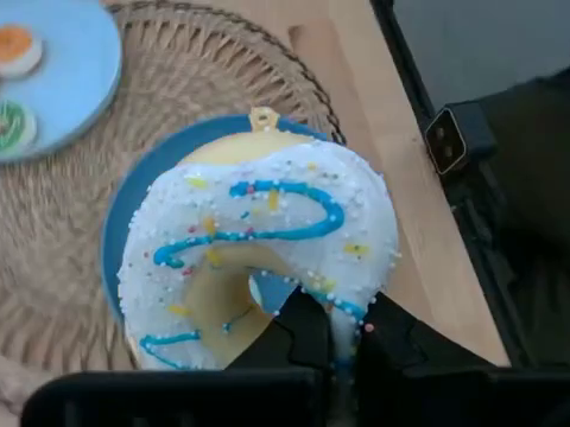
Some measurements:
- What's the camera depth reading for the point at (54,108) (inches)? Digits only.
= 13.3
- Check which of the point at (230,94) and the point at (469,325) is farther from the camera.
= point at (230,94)
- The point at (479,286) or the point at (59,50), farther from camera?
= point at (59,50)
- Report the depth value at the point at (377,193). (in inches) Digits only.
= 3.6
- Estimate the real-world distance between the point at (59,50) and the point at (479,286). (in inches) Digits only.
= 16.4
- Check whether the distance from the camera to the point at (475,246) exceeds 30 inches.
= No
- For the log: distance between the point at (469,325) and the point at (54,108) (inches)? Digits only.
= 15.2
